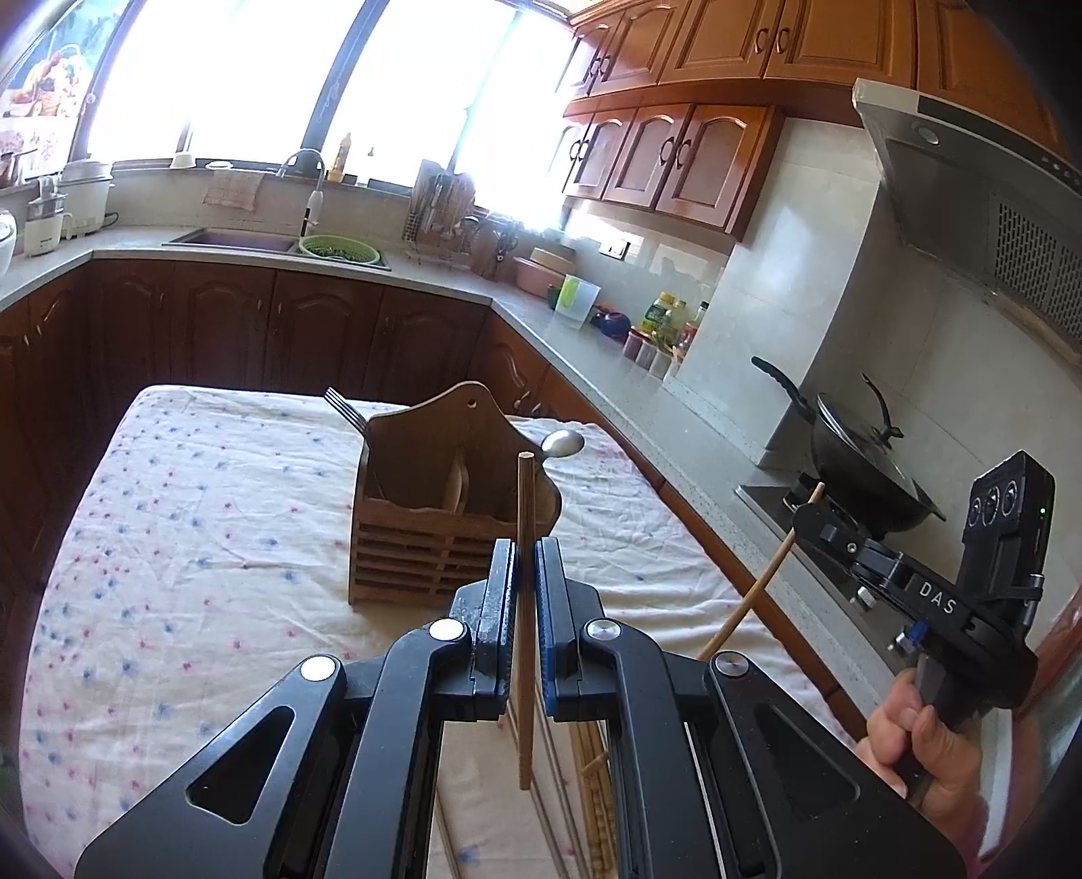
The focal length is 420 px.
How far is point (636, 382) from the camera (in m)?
1.020
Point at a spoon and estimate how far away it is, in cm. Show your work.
Position in the image: (563, 443)
Edges: (540, 447), (584, 440)
Apparent size = sqrt((584 - 540)**2 + (447 - 440)**2) = 45 px
True size ~ 3.6 cm
Distance = focal length * true size / apparent size = 420 * 3.6 / 45 = 33.6 cm
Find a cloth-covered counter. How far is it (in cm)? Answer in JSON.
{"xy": [203, 541], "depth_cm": 28.6}
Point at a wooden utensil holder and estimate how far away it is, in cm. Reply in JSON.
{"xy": [447, 514], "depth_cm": 27.9}
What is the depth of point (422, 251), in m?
1.497
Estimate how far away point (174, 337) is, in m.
0.952
